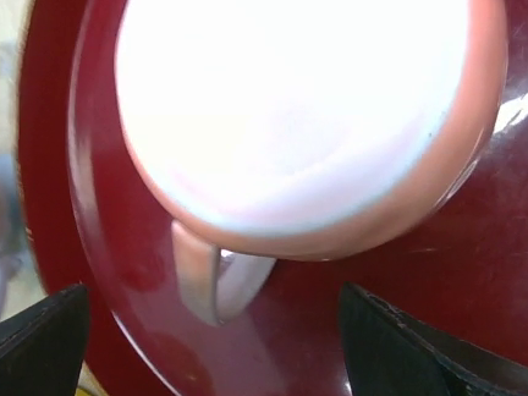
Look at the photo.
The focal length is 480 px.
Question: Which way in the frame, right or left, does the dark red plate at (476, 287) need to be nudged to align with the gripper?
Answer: Left

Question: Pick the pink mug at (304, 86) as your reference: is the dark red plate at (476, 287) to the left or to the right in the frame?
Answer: Right

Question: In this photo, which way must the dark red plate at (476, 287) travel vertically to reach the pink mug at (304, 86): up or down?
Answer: Up

